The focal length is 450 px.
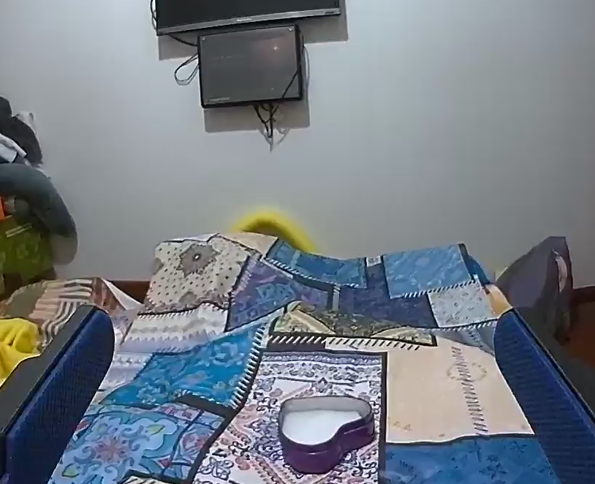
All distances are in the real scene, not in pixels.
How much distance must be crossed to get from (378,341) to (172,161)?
1.399m

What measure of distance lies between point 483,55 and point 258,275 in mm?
1280

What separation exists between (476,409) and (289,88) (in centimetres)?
138.7

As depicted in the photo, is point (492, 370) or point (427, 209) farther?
point (427, 209)

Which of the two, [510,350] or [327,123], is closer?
[510,350]

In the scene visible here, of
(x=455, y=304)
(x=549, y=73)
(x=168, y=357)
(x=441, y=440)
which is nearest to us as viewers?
(x=441, y=440)

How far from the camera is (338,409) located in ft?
1.556

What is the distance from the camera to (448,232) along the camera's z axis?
1.776 metres

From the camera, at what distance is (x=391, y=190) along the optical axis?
68.76 inches

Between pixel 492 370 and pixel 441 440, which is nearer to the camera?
pixel 441 440

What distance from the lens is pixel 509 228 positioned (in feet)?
5.736

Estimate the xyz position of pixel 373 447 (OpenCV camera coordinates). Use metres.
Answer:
(0.077, 0.213, 0.425)

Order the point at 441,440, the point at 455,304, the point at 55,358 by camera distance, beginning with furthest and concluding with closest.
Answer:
1. the point at 455,304
2. the point at 441,440
3. the point at 55,358

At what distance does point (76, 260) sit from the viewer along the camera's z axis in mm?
1963

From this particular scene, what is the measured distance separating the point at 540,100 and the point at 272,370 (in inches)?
62.78

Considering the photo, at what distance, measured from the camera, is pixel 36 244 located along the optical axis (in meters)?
1.768

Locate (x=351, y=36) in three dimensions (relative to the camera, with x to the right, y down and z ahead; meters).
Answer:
(0.206, -0.778, 1.584)

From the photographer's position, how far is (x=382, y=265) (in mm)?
1117

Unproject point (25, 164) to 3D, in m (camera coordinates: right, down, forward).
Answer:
(-1.179, -0.301, 1.683)

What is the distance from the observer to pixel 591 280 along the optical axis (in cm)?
179.8

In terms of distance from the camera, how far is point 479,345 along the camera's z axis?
0.737 metres

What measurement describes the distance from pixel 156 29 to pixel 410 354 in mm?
1559

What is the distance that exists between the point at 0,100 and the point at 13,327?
151.9cm
